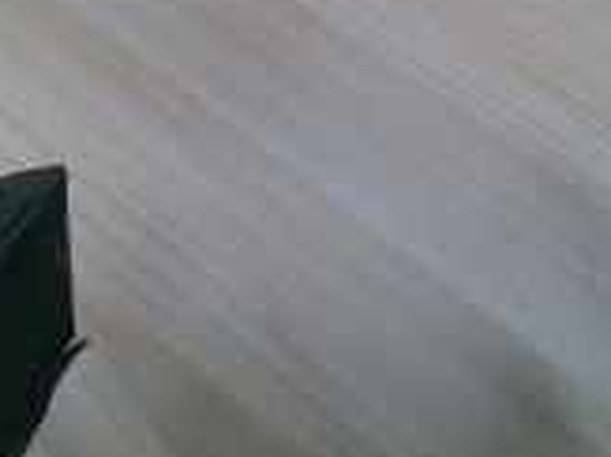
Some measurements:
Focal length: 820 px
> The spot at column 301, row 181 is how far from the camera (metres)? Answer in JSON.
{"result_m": 0.135}
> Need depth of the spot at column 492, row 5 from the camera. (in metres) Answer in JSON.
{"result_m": 0.148}
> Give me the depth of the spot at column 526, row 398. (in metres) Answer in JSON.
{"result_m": 0.123}
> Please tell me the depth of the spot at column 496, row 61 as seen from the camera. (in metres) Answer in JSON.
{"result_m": 0.144}
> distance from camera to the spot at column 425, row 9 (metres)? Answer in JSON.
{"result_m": 0.148}
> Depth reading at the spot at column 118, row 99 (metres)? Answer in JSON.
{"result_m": 0.140}
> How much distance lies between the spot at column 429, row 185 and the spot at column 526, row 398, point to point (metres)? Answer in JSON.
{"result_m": 0.036}
